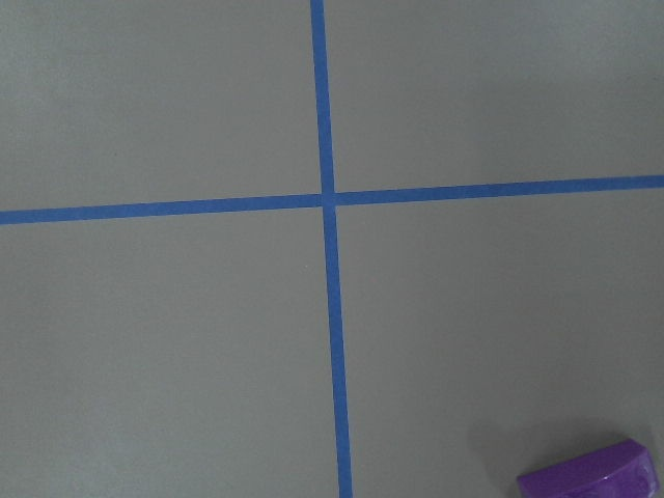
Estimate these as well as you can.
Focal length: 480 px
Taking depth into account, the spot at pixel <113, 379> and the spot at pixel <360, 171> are 24 centimetres apart.
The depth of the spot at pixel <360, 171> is 37 centimetres.
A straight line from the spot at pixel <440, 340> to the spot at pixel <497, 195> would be 12 centimetres long.
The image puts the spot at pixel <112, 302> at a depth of 36 centimetres.
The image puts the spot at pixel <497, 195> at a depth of 37 centimetres.
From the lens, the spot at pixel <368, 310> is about 36 centimetres away.
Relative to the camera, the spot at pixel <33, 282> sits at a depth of 36 centimetres.
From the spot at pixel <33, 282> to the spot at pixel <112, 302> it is 6 centimetres.
